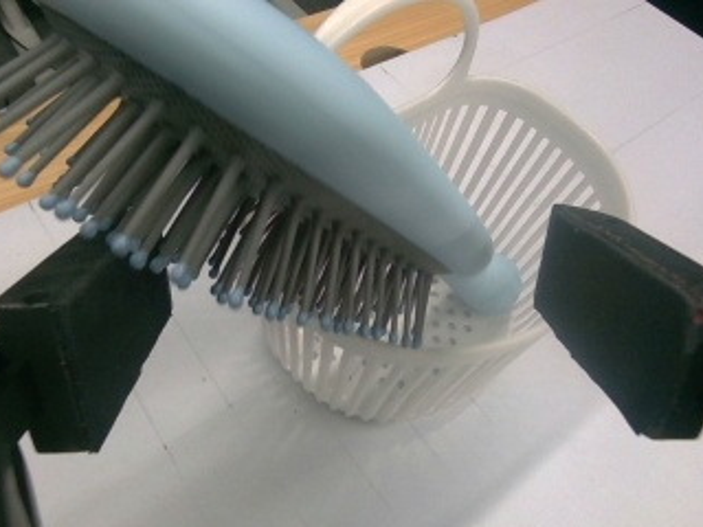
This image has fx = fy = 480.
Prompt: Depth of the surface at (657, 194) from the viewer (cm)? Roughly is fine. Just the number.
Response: 32

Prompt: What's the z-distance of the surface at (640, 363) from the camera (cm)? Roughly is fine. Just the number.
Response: 8

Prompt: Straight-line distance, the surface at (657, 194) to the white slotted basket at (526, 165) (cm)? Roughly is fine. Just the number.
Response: 16

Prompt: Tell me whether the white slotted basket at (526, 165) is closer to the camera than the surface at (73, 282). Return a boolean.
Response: False

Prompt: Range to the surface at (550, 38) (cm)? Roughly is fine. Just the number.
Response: 40

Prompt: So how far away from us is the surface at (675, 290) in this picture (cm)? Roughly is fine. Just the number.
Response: 7

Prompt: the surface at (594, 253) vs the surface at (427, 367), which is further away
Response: surface at (427, 367)

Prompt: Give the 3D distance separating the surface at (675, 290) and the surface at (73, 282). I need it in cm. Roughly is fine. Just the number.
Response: 9

